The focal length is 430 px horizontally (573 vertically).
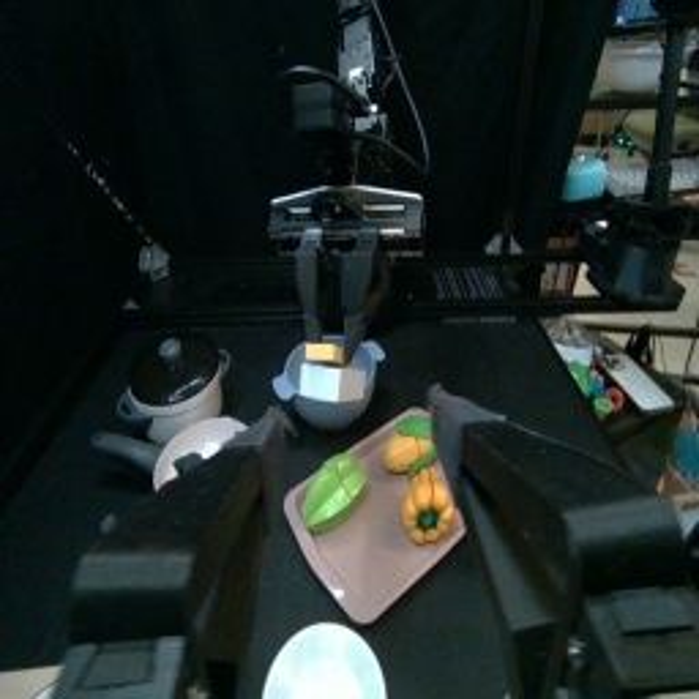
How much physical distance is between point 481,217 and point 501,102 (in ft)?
0.522

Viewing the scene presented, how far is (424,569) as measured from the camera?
40.4 cm

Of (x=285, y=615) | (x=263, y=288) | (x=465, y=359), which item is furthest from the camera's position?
(x=263, y=288)

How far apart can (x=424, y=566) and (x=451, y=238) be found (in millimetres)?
574

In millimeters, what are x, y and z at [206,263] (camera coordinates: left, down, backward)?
(301, -141, -889)

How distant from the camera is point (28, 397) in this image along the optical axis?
1.859ft

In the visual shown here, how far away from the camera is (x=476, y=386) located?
614 mm

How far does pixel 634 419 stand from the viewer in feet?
2.717

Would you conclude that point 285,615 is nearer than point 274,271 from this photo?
Yes

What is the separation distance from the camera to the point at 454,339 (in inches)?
27.44

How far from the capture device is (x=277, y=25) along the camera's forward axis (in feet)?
2.382

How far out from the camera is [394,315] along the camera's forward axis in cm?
73.5

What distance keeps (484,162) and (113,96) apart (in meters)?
0.680

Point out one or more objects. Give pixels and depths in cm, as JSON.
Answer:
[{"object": "pinkish plate", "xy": [350, 558], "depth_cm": 42.5}, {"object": "pot", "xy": [170, 383], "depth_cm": 52.5}]

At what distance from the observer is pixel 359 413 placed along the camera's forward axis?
0.542 meters

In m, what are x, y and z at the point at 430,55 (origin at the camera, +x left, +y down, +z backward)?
(-0.135, -0.380, -0.723)

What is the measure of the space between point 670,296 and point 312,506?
652 mm
